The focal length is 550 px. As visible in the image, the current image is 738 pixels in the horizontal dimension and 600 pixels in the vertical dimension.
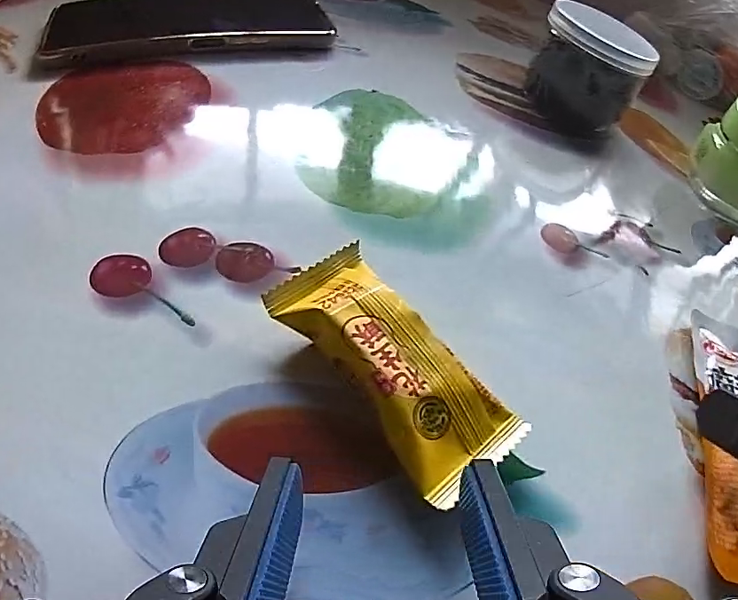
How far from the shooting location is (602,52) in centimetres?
25.5

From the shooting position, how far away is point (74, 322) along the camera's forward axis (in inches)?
5.87

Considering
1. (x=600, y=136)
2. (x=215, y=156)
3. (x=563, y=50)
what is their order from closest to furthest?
1. (x=215, y=156)
2. (x=563, y=50)
3. (x=600, y=136)

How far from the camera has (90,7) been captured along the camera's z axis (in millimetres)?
254

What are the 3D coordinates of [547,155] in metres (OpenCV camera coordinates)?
(0.091, -0.075, 0.264)

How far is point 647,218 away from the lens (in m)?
0.255

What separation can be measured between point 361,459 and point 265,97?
0.172 meters

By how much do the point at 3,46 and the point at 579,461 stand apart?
1.128 ft

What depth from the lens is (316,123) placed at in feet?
0.764

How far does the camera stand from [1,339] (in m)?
0.139

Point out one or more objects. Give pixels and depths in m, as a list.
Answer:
- phone (190,21): 0.254 m
- yellow snack bar packet (394,381): 0.141 m

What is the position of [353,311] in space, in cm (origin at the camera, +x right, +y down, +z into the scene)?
(-0.4, 0.3, 15.1)

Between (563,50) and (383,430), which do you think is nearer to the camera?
(383,430)

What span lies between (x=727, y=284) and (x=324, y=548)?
0.241m

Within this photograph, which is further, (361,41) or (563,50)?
(361,41)

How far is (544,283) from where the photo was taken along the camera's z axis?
0.205 metres

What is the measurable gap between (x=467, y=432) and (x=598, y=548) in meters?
0.058

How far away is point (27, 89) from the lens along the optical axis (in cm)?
21.2
